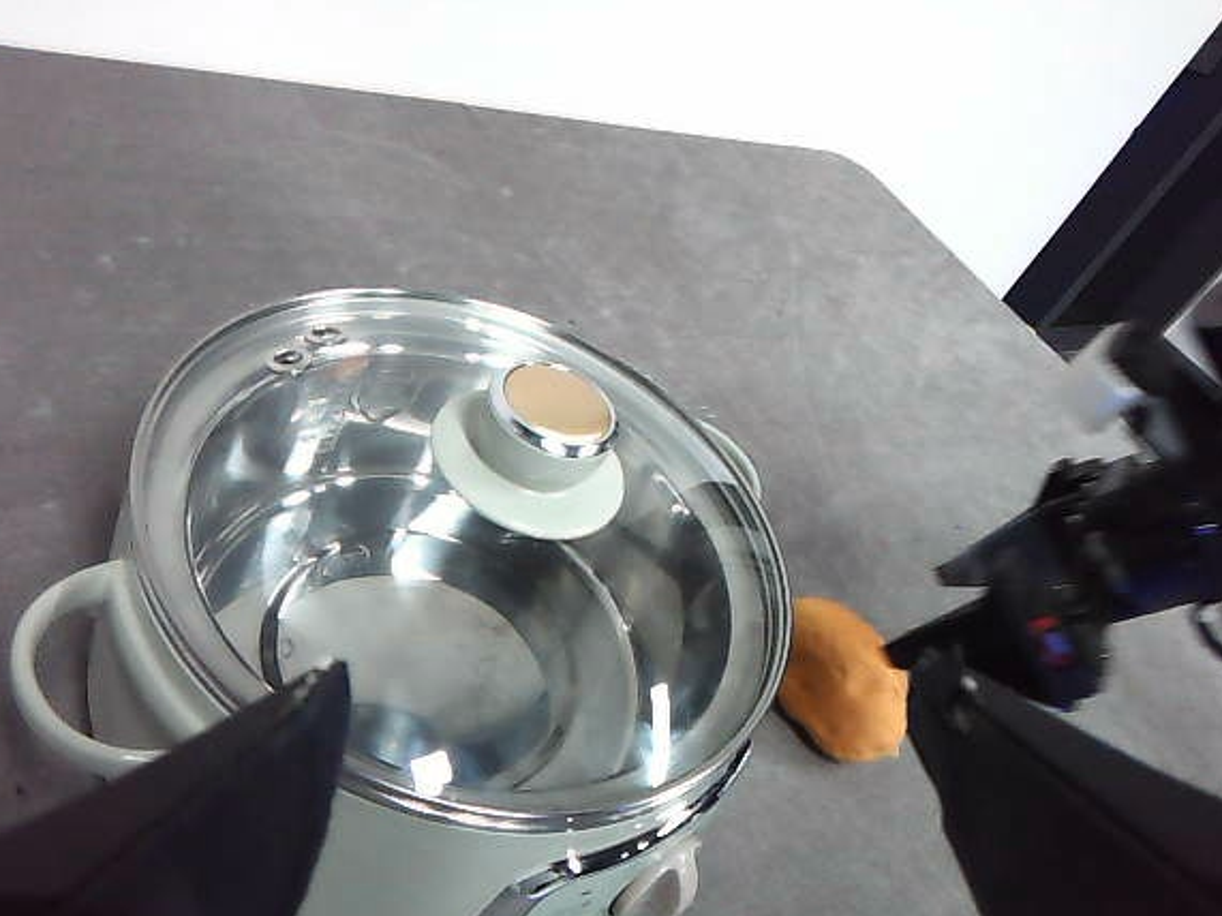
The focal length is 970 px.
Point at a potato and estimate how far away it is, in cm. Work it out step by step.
Position in the image: (850, 679)
Edges: (833, 759), (859, 616)
Apparent span = sqrt((859 - 833)^2 + (759 - 616)^2) = 145 px
Actual span ≈ 7.6 cm
Depth = focal length * actual span / apparent span = 970 * 7.6 / 145 = 50.8 cm
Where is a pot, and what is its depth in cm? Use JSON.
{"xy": [414, 887], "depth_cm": 29.6}
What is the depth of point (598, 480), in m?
0.34
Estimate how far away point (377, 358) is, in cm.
39.6
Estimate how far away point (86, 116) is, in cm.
63.8
